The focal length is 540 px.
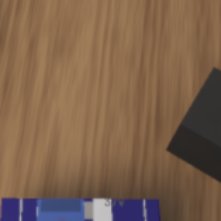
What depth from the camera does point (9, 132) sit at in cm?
28.8

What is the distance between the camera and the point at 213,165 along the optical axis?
277 mm

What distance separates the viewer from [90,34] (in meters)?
0.318

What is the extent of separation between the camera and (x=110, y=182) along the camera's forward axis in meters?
0.282
